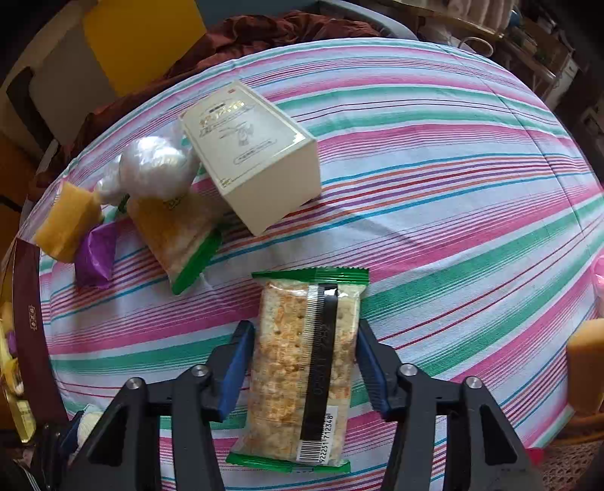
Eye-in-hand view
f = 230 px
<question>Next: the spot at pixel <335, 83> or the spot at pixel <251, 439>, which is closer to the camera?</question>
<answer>The spot at pixel <251, 439>.</answer>
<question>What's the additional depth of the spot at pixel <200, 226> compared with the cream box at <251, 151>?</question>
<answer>Approx. 2.9 centimetres.</answer>
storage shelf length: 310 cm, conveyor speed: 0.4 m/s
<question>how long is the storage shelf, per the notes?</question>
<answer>The storage shelf is 310 cm long.</answer>
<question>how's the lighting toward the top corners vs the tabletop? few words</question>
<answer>Corners darker, tabletop brighter</answer>
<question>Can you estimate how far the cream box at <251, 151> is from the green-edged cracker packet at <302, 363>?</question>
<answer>Approx. 10.2 centimetres.</answer>
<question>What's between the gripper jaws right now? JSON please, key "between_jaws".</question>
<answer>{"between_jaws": "clear packet of crackers with green ends"}</answer>
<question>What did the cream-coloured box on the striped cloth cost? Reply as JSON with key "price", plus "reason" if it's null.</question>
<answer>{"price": null, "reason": "can't tell the cost from a photo"}</answer>
